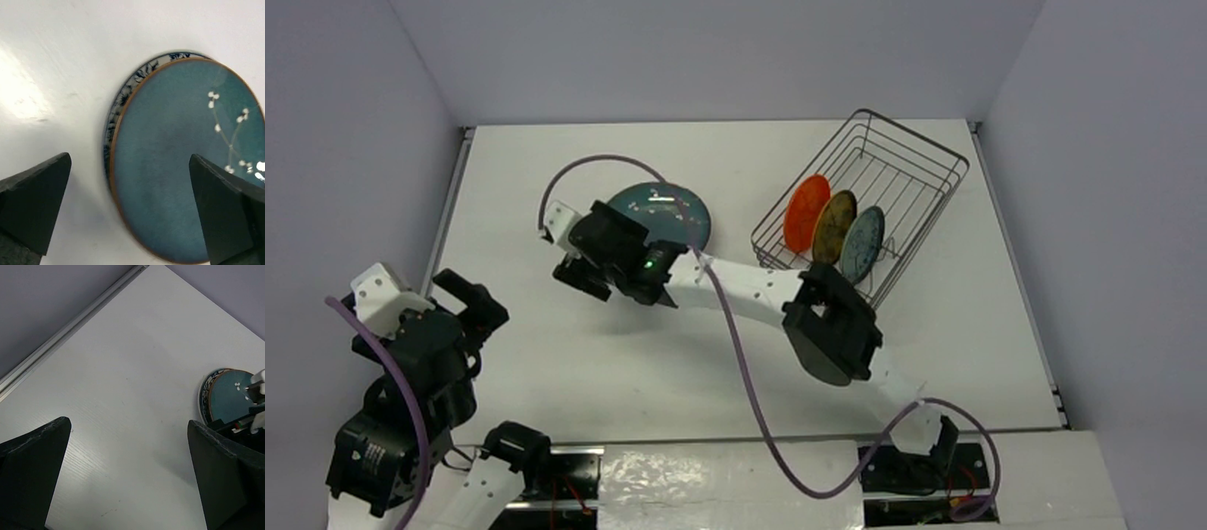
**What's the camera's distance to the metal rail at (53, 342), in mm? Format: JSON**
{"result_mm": 466}

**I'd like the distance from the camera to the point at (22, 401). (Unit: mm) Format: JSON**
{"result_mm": 391}

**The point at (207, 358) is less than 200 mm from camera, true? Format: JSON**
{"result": false}

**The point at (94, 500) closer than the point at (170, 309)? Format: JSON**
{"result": true}

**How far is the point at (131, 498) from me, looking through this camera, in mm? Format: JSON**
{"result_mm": 381}

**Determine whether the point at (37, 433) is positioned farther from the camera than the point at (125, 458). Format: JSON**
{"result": false}

